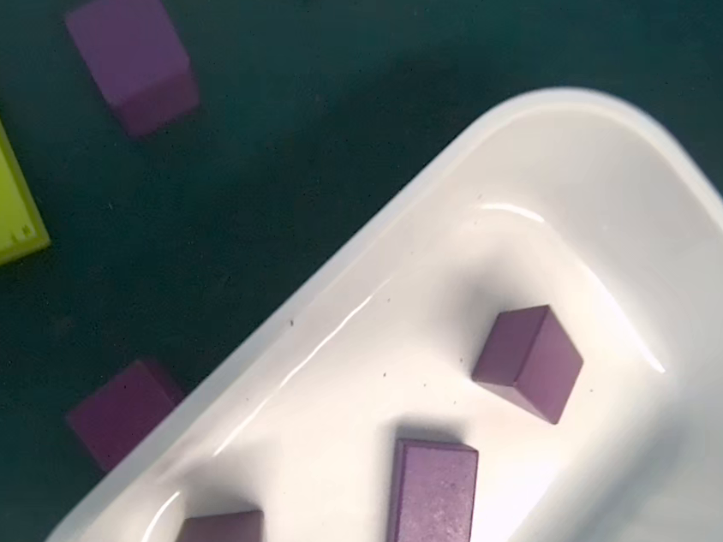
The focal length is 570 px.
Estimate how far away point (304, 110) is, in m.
0.224
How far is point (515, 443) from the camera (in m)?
0.237
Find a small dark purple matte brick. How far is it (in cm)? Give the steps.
Pixel: (436, 469)
Opposite edges: (389, 527), (469, 534)
Span in pixels = √((469 − 389)² + (534 − 527)²) = 80 px
Actual span ≈ 3.0 cm
Depth = focal length × actual span ÷ span in pixels = 570 × 3.0 ÷ 80 = 21.4 cm
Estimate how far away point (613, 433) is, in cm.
24.5
